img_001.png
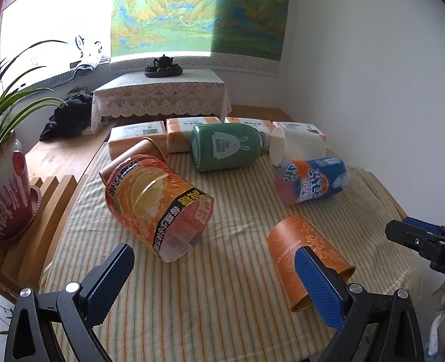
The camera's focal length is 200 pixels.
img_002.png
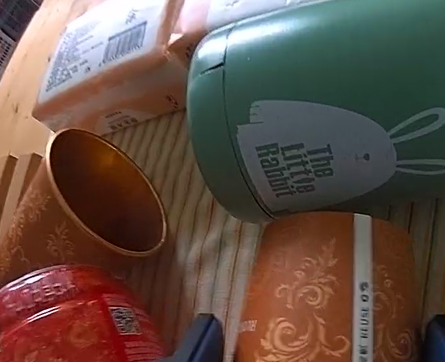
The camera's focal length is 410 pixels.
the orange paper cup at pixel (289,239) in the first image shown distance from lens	6.9 inches
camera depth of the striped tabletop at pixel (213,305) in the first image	6.4 inches
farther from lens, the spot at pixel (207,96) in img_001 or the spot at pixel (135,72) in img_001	the spot at pixel (135,72) in img_001
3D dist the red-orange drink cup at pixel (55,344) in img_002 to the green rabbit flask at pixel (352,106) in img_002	4.9 inches
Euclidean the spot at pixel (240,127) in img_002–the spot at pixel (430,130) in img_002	2.1 inches
